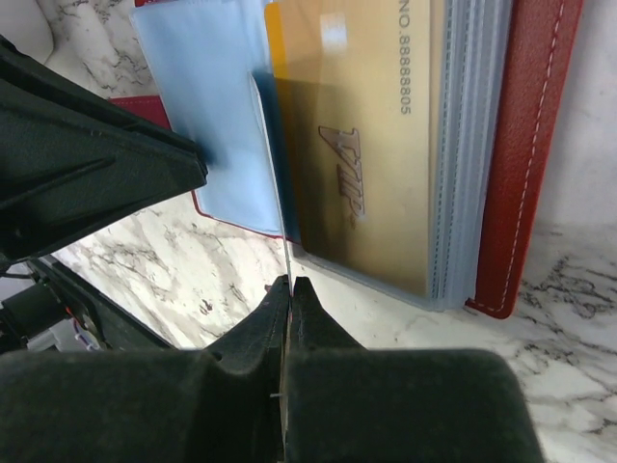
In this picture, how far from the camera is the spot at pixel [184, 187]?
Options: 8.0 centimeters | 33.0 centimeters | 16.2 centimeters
16.2 centimeters
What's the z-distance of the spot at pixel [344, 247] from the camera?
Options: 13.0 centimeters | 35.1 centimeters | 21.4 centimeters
13.0 centimeters
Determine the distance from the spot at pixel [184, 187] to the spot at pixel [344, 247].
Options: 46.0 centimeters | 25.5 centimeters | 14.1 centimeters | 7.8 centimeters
7.8 centimeters
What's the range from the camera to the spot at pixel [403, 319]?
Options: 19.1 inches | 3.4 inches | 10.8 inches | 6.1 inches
6.1 inches
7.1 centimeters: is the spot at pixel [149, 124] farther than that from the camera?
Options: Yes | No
Yes
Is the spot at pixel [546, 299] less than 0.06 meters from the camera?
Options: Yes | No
No
